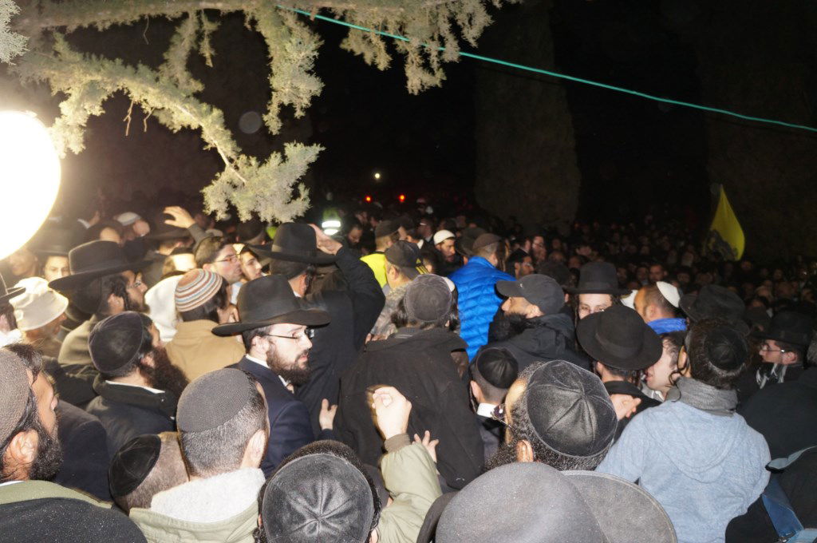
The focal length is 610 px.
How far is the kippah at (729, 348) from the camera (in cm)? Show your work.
Opposite edges: (726, 324), (726, 373)
Physical span ≈ 14.1 cm
Apparent span = 373 - 324 = 49 px
Distance = focal length · physical span / apparent span = 610 · 14.1 / 49 = 175.5 cm
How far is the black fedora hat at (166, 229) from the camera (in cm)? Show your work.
Opposite edges: (146, 236), (190, 236)
Physical span ≈ 28.1 cm
Apparent span = 190 - 146 = 44 px
Distance = focal length · physical span / apparent span = 610 · 28.1 / 44 = 389.6 cm
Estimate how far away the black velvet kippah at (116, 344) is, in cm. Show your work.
Opposite edges: (112, 315), (112, 376)
Physical span ≈ 16.3 cm
Apparent span = 376 - 315 = 61 px
Distance = focal length · physical span / apparent span = 610 · 16.3 / 61 = 163.0 cm
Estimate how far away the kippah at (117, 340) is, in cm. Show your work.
Opposite edges: (111, 316), (111, 376)
Physical span ≈ 16.4 cm
Apparent span = 376 - 316 = 60 px
Distance = focal length · physical span / apparent span = 610 · 16.4 / 60 = 166.7 cm
